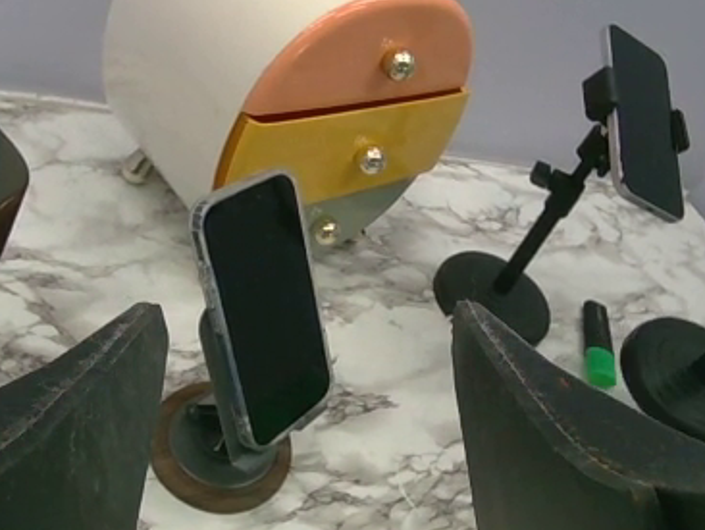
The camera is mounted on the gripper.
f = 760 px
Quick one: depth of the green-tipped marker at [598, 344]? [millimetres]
about 692 millimetres
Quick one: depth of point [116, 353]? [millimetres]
about 115 millimetres
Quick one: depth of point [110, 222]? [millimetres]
about 602 millimetres
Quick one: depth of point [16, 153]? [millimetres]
about 271 millimetres
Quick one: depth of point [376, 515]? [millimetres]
about 500 millimetres
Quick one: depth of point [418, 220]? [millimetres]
about 756 millimetres
